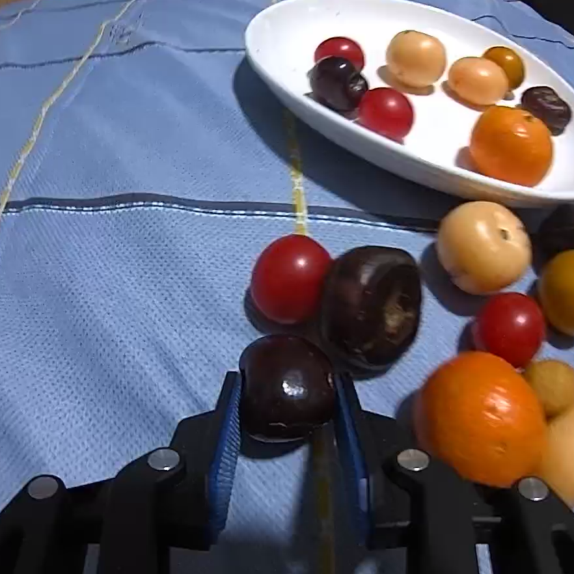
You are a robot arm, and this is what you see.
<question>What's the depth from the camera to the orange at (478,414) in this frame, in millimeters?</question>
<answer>about 97 millimeters</answer>
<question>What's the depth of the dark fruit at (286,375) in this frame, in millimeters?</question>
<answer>about 110 millimeters</answer>
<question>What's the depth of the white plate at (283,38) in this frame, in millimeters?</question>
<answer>about 238 millimeters</answer>
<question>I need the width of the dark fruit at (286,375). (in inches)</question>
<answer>about 1.1 inches</answer>
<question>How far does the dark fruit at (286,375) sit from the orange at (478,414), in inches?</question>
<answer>about 2.2 inches</answer>
